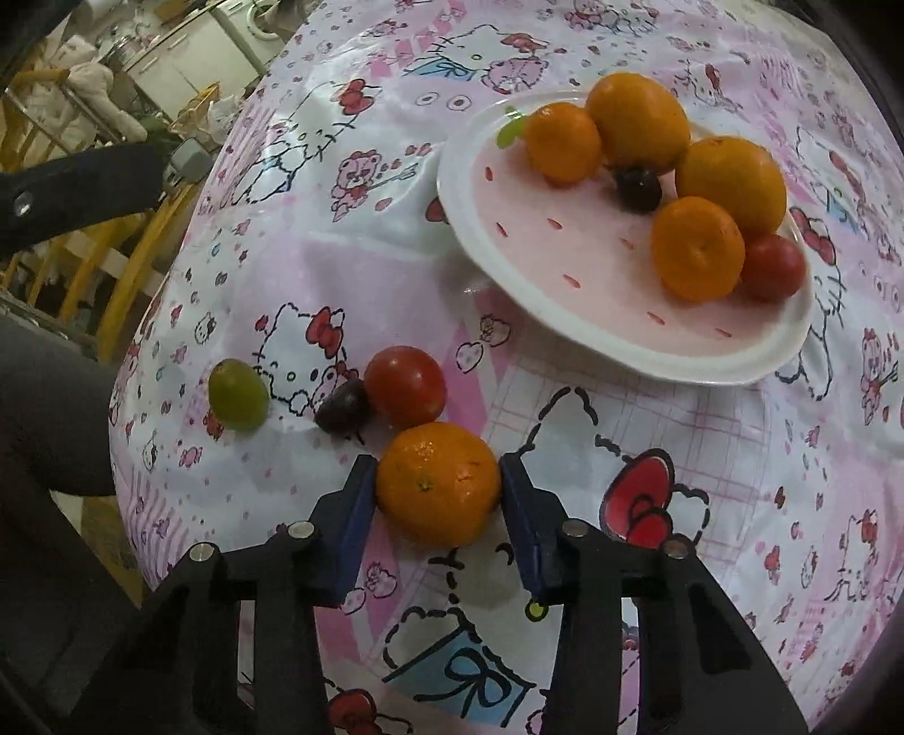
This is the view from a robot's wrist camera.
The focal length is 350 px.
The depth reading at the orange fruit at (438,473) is 10 cm.
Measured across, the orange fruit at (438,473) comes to 4 cm.
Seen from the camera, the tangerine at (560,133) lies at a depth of 13 cm.
